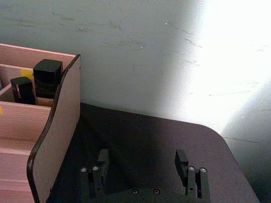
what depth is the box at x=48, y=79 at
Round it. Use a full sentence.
The distance between the lens and the box at x=48, y=79 is 8in.

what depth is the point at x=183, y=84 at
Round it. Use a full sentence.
The distance between the lens and the point at x=183, y=84 is 15in.

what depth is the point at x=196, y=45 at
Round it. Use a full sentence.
The distance between the lens and the point at x=196, y=45 is 13in.

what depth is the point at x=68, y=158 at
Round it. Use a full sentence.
The distance between the lens and the point at x=68, y=158 is 11in.

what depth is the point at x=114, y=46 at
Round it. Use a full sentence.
The distance between the lens and the point at x=114, y=46 is 13in.

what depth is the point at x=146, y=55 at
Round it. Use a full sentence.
The distance between the lens and the point at x=146, y=55 is 14in.

